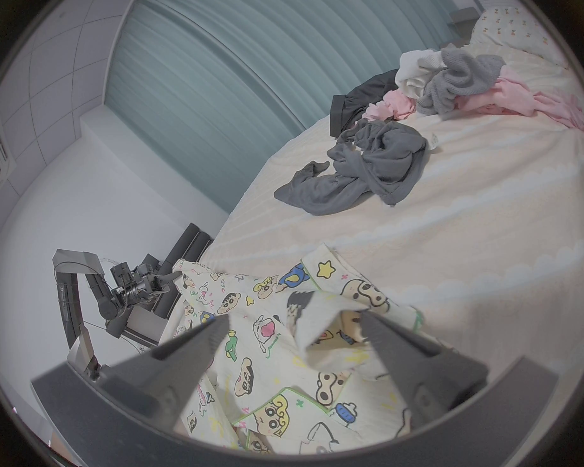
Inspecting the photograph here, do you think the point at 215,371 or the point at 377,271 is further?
the point at 215,371

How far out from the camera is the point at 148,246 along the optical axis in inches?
60.55

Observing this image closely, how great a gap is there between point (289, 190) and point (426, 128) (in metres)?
0.302

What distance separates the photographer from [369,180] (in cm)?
18.2

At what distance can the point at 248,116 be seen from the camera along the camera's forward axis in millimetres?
1261

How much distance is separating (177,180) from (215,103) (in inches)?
47.76

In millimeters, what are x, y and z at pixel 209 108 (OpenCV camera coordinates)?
(-787, -1196, 1231)

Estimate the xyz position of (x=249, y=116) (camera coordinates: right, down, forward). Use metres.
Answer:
(-0.379, -1.054, 1.259)

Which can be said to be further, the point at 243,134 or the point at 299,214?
the point at 243,134

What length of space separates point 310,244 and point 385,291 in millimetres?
132

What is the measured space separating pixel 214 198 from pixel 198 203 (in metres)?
0.240

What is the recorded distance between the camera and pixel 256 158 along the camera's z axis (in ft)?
5.240

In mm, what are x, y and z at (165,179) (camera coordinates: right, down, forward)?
(-1666, -706, 1761)

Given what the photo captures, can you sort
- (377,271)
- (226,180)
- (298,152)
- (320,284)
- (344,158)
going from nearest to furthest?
(377,271) → (320,284) → (344,158) → (298,152) → (226,180)

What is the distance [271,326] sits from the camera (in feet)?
0.619

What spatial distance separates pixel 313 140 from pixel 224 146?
51.52 inches

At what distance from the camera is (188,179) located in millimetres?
1990

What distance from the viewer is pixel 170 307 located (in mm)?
1442

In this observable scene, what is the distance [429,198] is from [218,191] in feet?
7.558

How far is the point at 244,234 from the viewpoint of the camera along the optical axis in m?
0.490

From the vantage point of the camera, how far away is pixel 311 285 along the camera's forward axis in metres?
0.184

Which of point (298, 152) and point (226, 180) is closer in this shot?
point (298, 152)

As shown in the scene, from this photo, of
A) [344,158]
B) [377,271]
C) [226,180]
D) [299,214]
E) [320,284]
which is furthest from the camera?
[226,180]
